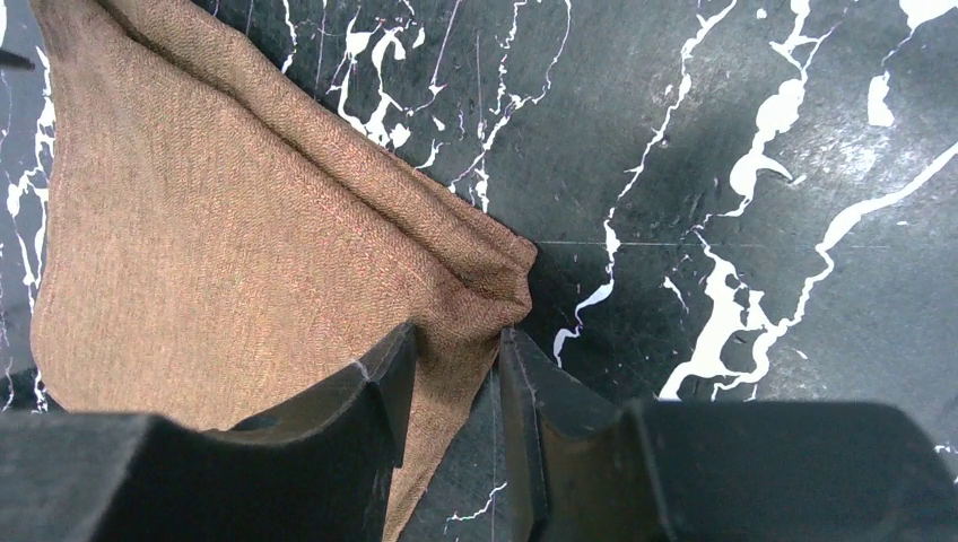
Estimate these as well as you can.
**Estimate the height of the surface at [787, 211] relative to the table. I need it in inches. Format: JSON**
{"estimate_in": 0.0}

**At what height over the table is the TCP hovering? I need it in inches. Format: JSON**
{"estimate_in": 0.8}

